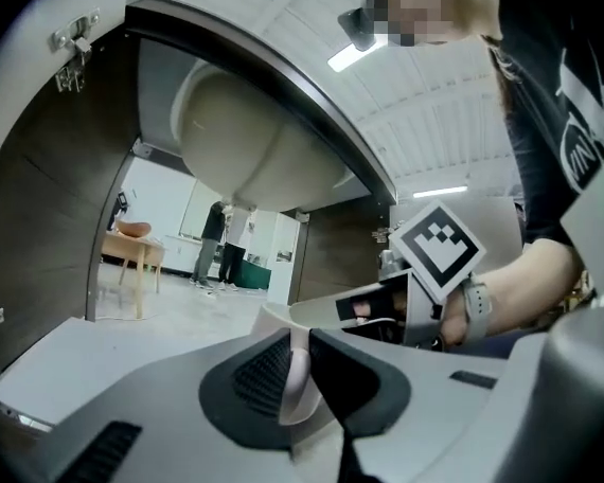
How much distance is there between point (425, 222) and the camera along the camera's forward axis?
0.402 ft

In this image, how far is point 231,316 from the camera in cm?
121.6

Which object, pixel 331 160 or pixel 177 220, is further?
pixel 177 220

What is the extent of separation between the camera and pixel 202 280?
7.163ft

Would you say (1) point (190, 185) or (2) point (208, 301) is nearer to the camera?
(2) point (208, 301)

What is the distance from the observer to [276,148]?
0.302 metres

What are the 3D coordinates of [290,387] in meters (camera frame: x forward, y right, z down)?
(0.085, -0.007, 0.100)

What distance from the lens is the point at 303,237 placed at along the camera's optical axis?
77.6cm

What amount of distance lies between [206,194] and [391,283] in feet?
13.999

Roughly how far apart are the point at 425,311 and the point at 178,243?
136.39 inches

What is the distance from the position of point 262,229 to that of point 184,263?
7.476 ft

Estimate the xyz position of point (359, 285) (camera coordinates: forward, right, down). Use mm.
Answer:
(502, 191, 143)

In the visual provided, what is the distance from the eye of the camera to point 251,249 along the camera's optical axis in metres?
4.217

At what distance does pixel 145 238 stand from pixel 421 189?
424.6 cm

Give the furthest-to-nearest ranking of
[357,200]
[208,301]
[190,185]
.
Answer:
[190,185], [208,301], [357,200]

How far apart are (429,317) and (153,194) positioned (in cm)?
421.5

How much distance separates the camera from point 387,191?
42.2cm

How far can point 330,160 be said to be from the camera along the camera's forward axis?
1.250 feet

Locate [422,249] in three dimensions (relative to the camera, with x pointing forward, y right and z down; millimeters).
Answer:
(114, 98, 5)

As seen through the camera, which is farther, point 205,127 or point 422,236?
point 205,127

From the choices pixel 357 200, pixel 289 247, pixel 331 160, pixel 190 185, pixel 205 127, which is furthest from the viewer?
pixel 289 247

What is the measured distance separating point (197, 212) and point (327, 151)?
12.734 feet

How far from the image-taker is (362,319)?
0.131m
